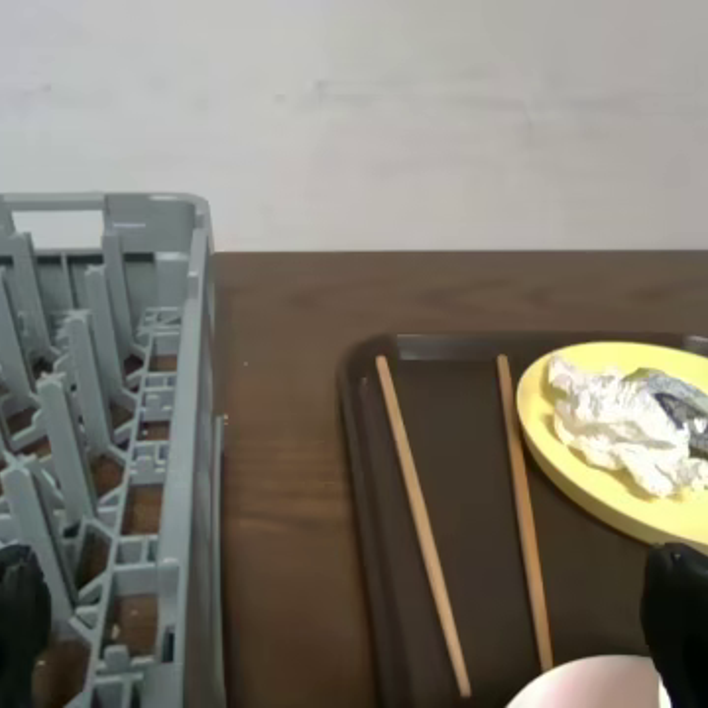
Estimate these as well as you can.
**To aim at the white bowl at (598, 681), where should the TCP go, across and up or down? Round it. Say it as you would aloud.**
nine centimetres right, then twelve centimetres down

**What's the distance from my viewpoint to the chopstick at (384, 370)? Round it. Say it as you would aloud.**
forty-three centimetres

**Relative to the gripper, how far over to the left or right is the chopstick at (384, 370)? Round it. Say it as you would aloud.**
three centimetres right

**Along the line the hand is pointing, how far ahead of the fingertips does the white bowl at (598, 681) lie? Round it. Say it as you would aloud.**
seven centimetres

